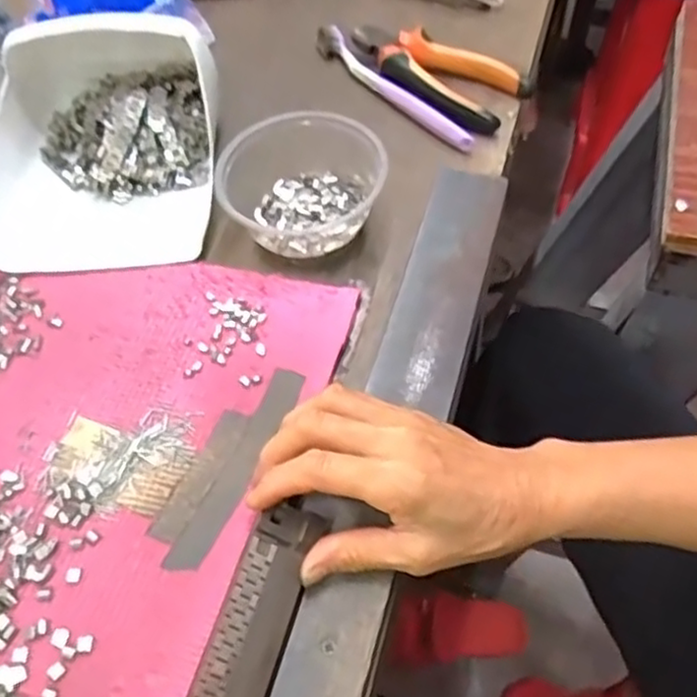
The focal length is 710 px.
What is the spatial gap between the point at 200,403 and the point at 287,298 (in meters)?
0.09

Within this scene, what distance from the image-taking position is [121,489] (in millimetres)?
377

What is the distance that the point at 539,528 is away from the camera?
0.34m

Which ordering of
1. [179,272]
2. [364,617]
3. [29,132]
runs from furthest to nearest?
1. [29,132]
2. [179,272]
3. [364,617]

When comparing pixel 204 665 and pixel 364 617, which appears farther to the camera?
pixel 364 617

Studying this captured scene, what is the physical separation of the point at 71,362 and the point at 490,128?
1.071ft

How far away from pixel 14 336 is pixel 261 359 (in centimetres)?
15.9

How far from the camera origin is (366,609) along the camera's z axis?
347 millimetres

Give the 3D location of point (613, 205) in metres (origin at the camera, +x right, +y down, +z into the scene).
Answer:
(0.325, -0.175, 0.868)

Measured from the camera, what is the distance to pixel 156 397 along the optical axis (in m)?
0.41

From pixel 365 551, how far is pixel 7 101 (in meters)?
0.41

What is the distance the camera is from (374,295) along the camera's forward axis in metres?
0.45

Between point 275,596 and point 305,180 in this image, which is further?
point 305,180

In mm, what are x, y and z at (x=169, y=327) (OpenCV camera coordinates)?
(-110, -13, 435)

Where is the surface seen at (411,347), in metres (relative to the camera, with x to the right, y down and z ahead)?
(0.037, -0.001, 0.420)

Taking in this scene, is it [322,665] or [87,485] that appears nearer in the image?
[322,665]

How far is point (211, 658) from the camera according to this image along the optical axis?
315mm

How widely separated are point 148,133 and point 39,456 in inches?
9.51

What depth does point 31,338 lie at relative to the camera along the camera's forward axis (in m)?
0.44

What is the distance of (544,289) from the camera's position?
3.354 feet

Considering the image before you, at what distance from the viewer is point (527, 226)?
1404mm

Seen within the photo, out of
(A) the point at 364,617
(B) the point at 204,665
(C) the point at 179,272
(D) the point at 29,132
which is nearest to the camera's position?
(B) the point at 204,665

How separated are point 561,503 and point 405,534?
7.5cm
